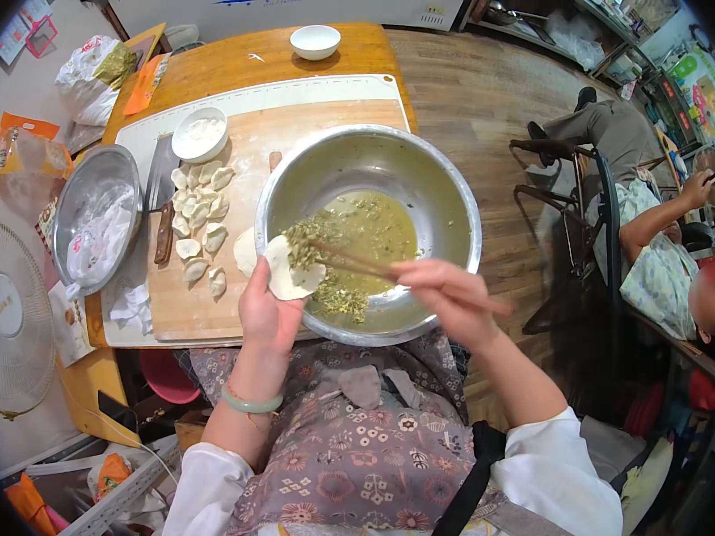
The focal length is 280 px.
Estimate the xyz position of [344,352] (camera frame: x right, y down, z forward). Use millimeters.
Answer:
(-23, 149, 472)

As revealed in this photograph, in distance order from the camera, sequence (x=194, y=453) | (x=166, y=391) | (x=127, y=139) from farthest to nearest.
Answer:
(x=166, y=391), (x=127, y=139), (x=194, y=453)

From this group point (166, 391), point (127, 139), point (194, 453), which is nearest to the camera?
point (194, 453)

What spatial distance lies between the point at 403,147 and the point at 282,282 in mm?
300

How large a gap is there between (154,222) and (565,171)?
1.95 m

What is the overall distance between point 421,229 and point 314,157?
0.776 feet

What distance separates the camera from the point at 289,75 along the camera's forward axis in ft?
1.82

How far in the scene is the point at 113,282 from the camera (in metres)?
0.46

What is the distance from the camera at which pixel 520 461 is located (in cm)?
18.1

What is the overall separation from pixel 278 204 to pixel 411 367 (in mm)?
347

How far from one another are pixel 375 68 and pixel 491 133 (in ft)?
3.10

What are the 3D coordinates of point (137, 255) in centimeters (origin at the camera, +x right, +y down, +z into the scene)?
(-50.0, -2.6, 47.7)

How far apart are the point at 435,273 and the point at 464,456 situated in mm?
199

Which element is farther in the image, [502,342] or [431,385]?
[431,385]

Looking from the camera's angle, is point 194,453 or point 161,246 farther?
point 161,246

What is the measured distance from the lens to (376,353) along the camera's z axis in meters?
0.47

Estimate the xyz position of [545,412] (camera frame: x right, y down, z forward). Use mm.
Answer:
(227, 177, 241)

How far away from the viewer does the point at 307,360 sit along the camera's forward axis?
451 millimetres

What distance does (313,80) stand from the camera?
0.56 m

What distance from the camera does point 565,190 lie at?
1.27 metres

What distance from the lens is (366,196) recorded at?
0.52 metres

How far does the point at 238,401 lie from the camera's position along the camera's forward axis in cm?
26.1
